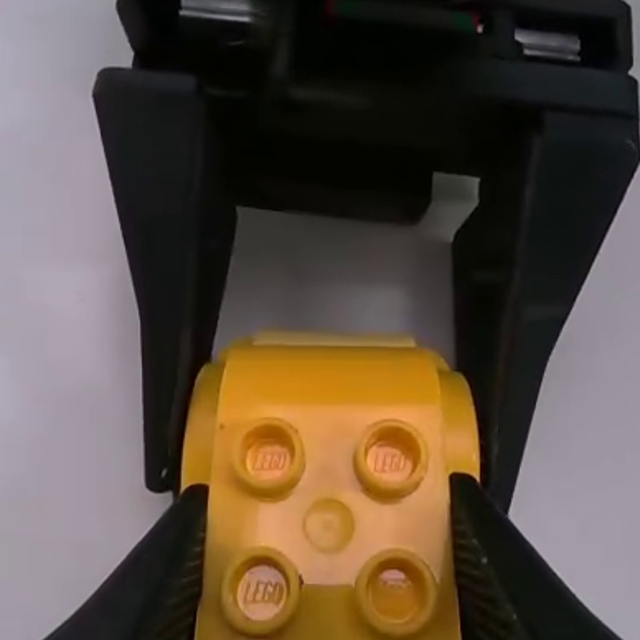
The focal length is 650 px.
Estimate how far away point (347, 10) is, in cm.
11.6
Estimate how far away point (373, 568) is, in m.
0.080
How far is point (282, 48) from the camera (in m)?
0.117
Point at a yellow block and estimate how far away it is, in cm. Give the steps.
Location: (324, 442)
Edge pixels: (210, 503), (447, 503)
Size in pixels = 447 − 210 = 237 px
Real size ≈ 3.2 cm
Distance from the camera = focal length × real size / size in pixels = 650 × 3.2 / 237 = 8.8 cm
